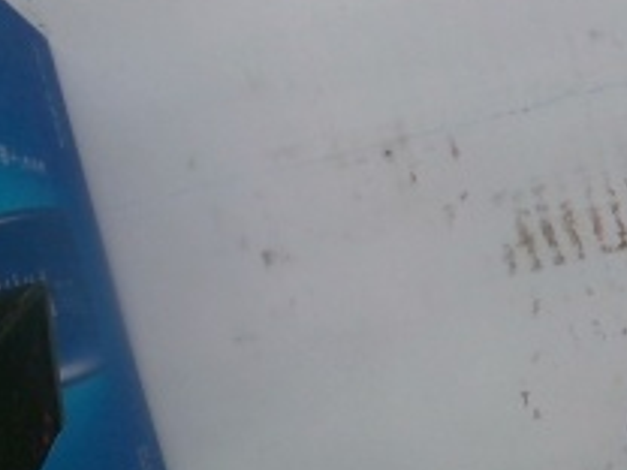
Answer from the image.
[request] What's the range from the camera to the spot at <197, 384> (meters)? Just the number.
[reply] 0.316
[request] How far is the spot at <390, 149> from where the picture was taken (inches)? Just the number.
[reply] 12.6
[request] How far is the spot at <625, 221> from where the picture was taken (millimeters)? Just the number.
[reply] 324
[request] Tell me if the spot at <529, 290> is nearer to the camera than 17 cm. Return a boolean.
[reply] False
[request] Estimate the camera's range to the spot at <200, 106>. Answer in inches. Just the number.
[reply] 12.4
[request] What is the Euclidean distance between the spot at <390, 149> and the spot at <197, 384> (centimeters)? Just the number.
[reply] 14.8
